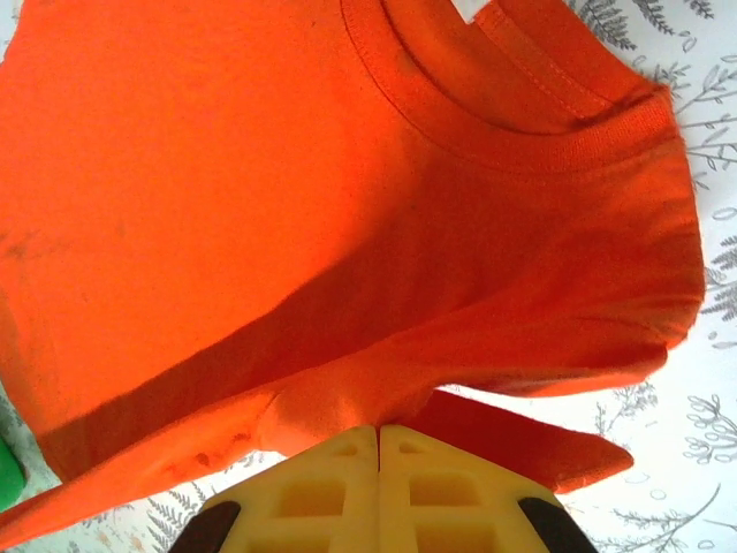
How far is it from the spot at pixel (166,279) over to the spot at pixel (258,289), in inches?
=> 3.4 inches.
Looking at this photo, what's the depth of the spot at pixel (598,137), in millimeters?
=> 188 millimeters.
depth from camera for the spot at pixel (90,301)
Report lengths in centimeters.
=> 37.9 centimeters.
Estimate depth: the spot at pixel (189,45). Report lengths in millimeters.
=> 272 millimeters.
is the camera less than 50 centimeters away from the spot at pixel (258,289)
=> Yes.
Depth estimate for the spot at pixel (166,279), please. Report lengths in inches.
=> 13.0 inches.
